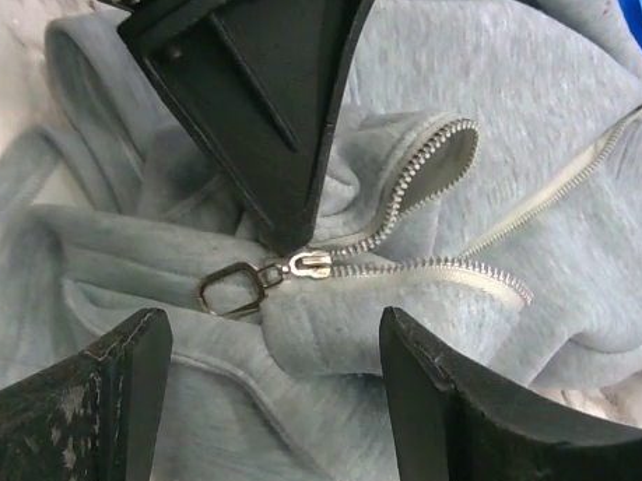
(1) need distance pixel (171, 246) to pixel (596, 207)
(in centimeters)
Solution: Just about 26.5 centimeters.
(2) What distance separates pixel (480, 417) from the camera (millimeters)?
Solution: Roughly 75 millimeters from the viewpoint.
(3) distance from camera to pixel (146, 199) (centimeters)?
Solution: The camera is 22.0 centimeters from pixel (146, 199).
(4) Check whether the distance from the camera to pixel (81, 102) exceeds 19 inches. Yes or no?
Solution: no
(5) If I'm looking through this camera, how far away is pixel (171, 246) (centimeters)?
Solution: Roughly 18.6 centimeters from the viewpoint.
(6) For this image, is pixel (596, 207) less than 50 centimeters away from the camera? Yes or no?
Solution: yes
